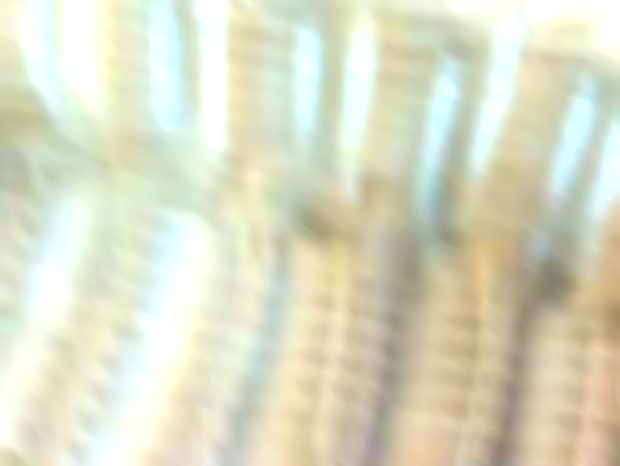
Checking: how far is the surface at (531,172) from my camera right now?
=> About 10.4 in from the camera.
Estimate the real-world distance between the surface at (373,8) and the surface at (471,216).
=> That's roughly 2.3 in.
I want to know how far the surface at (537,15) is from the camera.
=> Approximately 9.1 in.
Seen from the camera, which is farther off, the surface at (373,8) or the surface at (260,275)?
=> Farther: the surface at (260,275)
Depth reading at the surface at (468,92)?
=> That's 9.9 in.
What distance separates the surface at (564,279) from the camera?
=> 11.2 in.
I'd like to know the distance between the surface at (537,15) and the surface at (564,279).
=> My estimate is 2.7 in.
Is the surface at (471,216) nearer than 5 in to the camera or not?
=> No.
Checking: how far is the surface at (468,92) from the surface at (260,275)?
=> I get 2.4 in.
